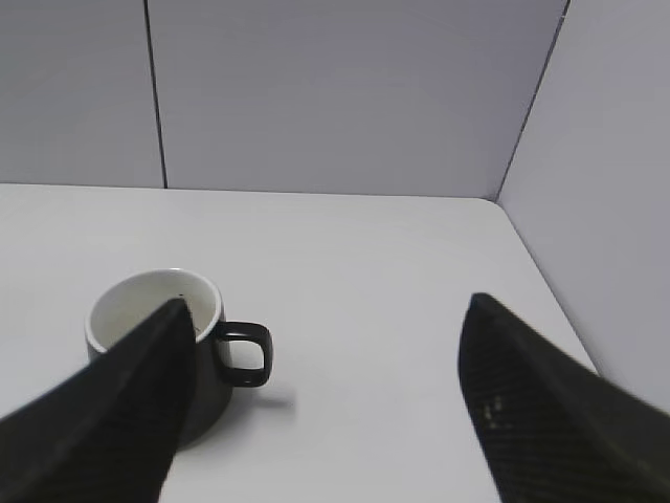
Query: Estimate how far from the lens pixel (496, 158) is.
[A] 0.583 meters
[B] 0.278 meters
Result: [A]
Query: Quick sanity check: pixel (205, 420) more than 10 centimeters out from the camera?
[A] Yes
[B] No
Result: [A]
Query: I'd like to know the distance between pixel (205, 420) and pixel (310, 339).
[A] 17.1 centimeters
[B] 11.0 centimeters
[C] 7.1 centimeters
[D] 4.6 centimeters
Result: [B]
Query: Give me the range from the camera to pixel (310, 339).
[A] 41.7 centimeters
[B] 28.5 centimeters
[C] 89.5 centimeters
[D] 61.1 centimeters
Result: [A]
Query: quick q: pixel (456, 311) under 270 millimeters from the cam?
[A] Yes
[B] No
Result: [B]
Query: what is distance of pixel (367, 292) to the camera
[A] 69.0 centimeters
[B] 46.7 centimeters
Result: [B]
